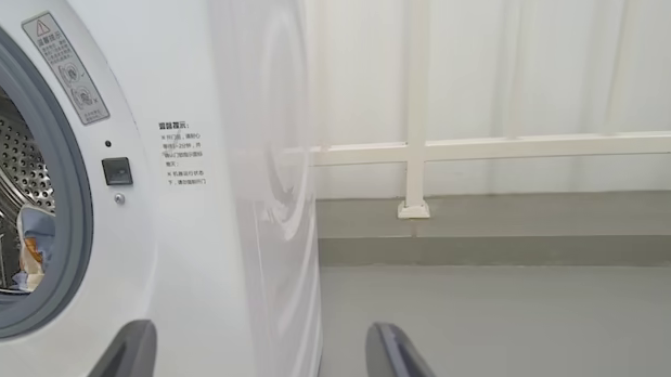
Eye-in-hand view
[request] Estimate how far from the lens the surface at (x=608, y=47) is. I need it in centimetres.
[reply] Approx. 134 centimetres
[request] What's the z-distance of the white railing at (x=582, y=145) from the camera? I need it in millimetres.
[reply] Approx. 1367 millimetres
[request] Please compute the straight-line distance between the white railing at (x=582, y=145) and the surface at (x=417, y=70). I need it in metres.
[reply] Approx. 0.42 metres
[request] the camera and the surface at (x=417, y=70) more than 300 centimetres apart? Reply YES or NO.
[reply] NO
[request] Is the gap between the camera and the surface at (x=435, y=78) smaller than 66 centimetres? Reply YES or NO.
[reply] NO
